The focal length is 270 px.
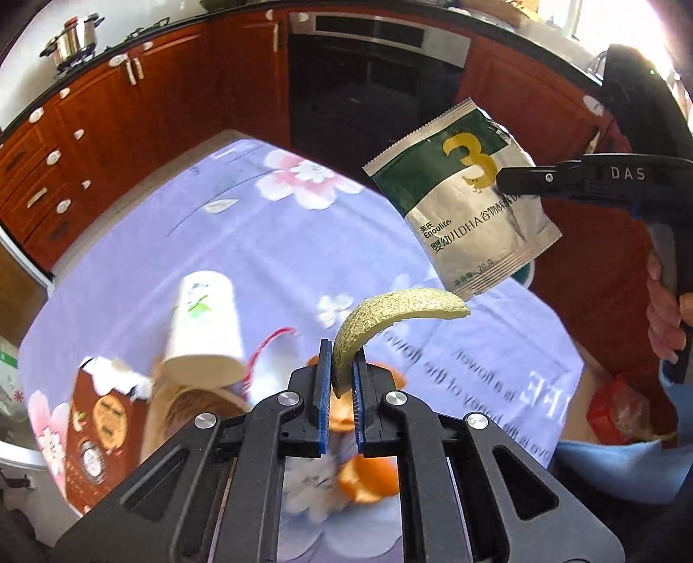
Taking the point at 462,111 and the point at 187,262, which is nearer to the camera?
the point at 462,111

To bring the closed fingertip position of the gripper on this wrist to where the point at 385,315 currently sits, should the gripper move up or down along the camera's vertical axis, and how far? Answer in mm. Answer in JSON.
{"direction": "up", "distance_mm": 22}

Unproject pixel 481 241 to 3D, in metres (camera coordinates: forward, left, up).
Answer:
(0.153, -0.092, 0.026)

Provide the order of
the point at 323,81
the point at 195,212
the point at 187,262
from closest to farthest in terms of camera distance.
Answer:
the point at 187,262
the point at 195,212
the point at 323,81

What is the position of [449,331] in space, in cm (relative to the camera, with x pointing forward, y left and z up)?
(24.2, -10.9, -4.9)

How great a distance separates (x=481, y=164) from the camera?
151mm

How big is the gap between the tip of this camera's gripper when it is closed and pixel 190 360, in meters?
0.102

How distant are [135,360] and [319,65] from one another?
904 mm

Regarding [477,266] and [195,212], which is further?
[195,212]

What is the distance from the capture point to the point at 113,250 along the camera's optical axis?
26.8 centimetres

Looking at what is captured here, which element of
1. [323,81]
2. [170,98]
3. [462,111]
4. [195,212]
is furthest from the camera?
[170,98]

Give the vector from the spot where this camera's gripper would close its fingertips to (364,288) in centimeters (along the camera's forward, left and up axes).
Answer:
(13.2, -2.6, 2.8)

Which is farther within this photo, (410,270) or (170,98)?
(170,98)

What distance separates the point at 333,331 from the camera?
238 mm

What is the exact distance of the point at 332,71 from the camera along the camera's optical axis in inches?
25.21

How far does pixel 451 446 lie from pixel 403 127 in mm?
791

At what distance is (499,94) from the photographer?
412 millimetres

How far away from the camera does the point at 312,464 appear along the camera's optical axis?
0.174 metres

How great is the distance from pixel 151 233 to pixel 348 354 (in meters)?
0.325

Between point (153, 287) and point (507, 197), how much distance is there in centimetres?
34.0

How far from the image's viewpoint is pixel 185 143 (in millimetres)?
1040

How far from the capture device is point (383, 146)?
2.492 feet

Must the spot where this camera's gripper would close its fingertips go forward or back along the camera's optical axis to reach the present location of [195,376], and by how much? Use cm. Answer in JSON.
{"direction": "forward", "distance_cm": 3.4}

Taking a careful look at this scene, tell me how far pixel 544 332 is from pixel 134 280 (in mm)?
493

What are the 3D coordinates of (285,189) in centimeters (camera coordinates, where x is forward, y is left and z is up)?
(33.4, 7.0, 12.2)

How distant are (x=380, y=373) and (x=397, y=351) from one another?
0.470ft

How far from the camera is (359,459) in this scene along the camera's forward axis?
165 millimetres
